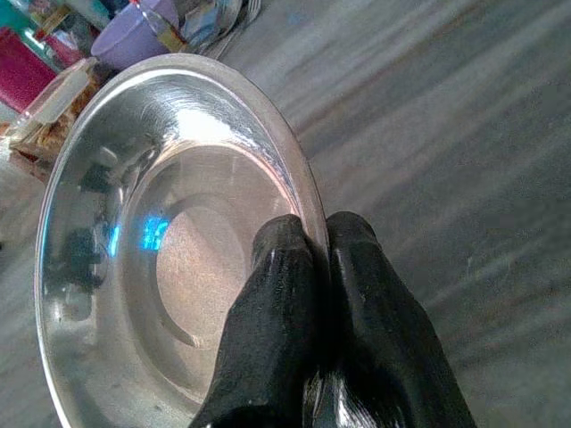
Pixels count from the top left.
| more distant of point column 16, row 96 / point column 333, row 130 | Point column 16, row 96 |
| more distant of point column 246, row 185 / point column 95, row 49 | Point column 95, row 49 |
| more distant of point column 161, row 347 / point column 532, row 415 | Point column 161, row 347 |
| camera range to point column 163, row 221 | 16.1 centimeters |
| 3D distance between point column 161, row 347 and point column 163, row 221 | 5.4 centimeters |
| estimated 3D distance, point column 532, row 415 to point column 16, row 96 | 65.1 centimeters |
